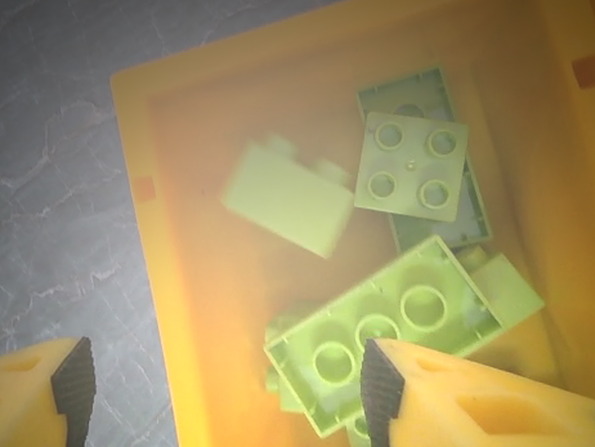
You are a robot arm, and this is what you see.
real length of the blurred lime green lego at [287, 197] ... 0.03 meters
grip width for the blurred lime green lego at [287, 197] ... 0.02 meters
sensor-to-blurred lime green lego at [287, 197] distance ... 0.14 meters
